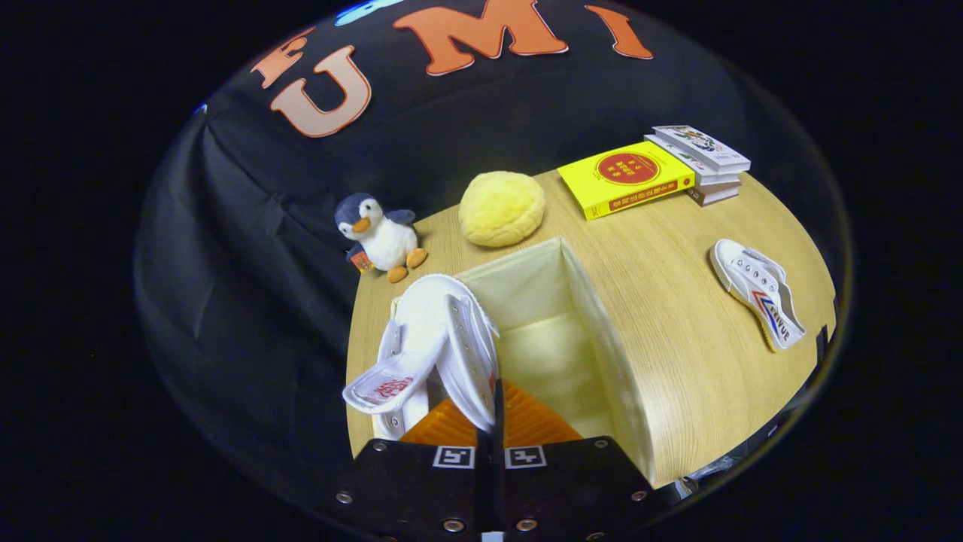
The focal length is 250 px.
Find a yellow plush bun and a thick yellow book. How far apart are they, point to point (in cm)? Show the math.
Yellow plush bun: at (502, 200), depth ≈ 38.6 cm
Thick yellow book: at (633, 174), depth ≈ 38.7 cm
Offset across the image ≈ 28.0 cm
Depth offset = 38.7 - 38.6 = 0.1 cm
Distance = √(offset across the image² + depth offset²) = √(28.0² + 0.1²) = 28.0 cm
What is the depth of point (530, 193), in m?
0.396
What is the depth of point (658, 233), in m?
0.361
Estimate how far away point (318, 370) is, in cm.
71.8
